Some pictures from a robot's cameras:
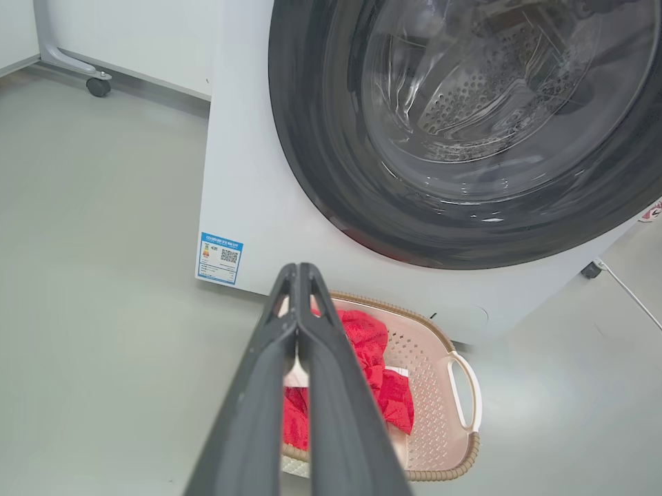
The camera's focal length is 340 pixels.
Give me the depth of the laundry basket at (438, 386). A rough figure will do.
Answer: 519 mm
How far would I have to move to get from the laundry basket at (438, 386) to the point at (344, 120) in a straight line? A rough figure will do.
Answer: 407 mm
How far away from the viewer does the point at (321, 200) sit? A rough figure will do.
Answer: 454 mm
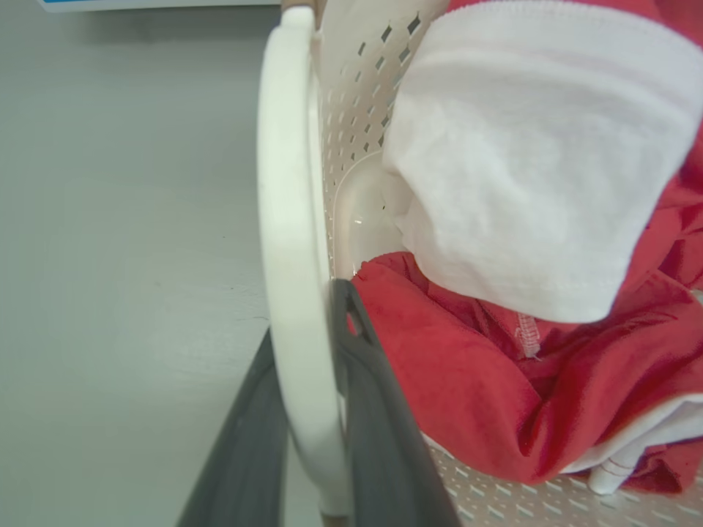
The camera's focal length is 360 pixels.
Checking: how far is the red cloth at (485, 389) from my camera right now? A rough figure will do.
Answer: 129 mm
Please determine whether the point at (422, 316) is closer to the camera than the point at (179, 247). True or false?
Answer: true
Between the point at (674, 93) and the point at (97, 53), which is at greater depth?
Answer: the point at (97, 53)
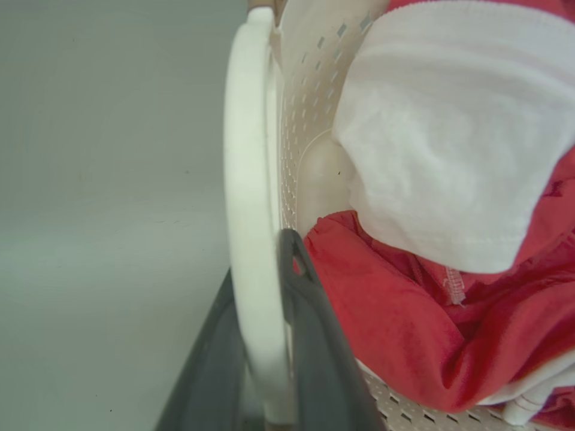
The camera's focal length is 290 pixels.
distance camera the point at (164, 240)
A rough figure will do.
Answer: 349 mm
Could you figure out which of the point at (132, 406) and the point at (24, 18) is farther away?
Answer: the point at (24, 18)
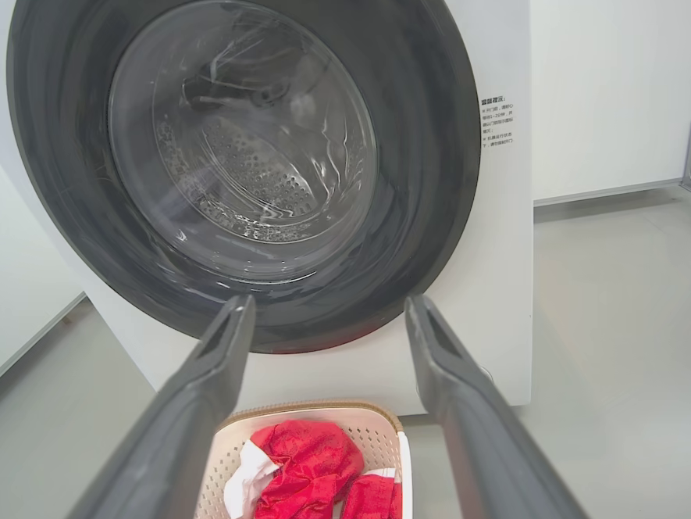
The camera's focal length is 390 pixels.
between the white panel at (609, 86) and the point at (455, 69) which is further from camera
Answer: the white panel at (609, 86)
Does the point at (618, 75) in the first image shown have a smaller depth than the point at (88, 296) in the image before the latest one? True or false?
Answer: false
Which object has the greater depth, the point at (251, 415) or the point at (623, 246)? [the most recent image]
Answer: the point at (623, 246)
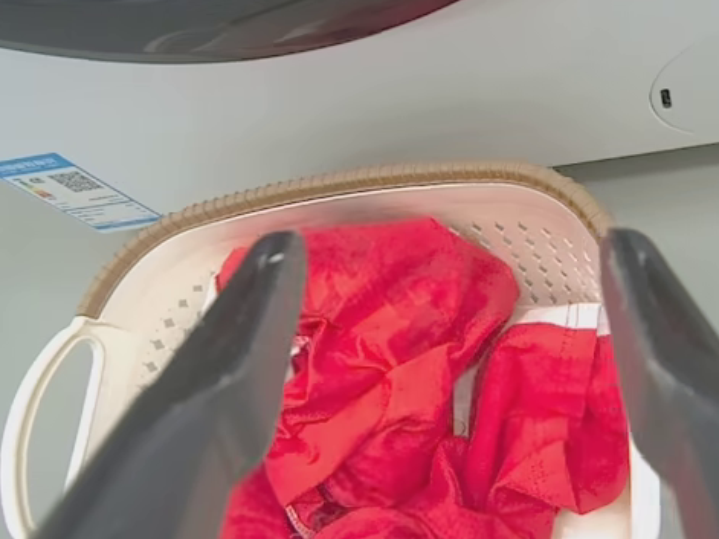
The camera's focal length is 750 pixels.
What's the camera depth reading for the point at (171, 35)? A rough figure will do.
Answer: 338 mm
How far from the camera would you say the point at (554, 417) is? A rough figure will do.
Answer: 363 mm
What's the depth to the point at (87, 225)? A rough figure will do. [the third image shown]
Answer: 337 mm
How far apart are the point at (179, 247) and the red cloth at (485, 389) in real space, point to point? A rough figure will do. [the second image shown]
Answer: 211 mm
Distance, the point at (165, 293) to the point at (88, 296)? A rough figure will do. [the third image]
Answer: 89 mm
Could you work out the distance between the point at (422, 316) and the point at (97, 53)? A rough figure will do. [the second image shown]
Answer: 303 mm
